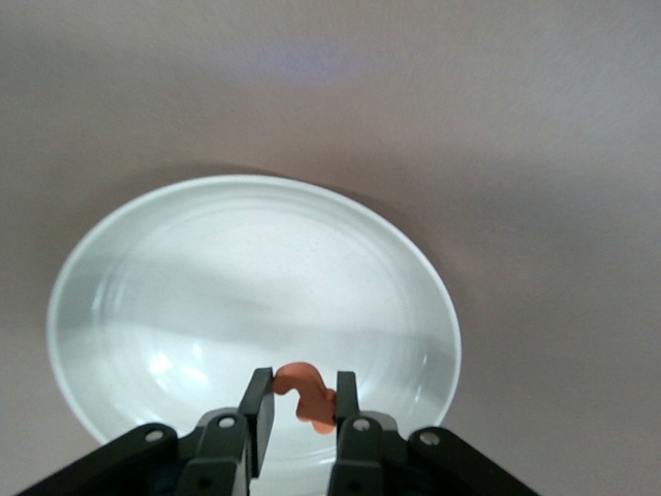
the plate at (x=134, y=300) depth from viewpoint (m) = 0.201
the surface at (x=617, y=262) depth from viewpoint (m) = 0.203
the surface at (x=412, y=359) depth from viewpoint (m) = 0.212
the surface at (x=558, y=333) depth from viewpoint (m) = 0.219
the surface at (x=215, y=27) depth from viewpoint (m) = 0.160
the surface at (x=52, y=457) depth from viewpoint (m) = 0.252
